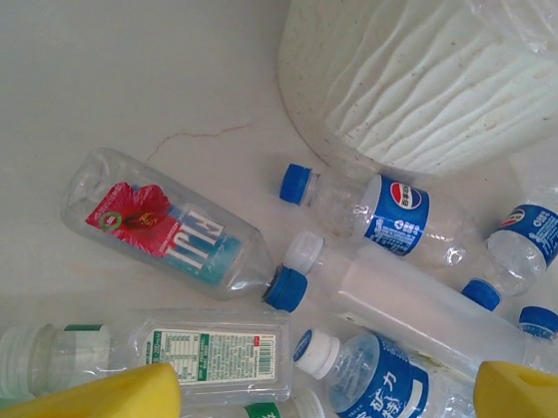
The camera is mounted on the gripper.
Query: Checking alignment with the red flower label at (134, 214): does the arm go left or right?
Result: Left.
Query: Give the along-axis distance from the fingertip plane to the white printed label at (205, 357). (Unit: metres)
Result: 0.103 m.
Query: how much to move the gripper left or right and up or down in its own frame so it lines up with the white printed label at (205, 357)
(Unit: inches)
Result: Left: 2.7 in, down: 3.5 in.
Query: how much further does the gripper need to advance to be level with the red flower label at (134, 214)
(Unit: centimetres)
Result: 15.1 cm.
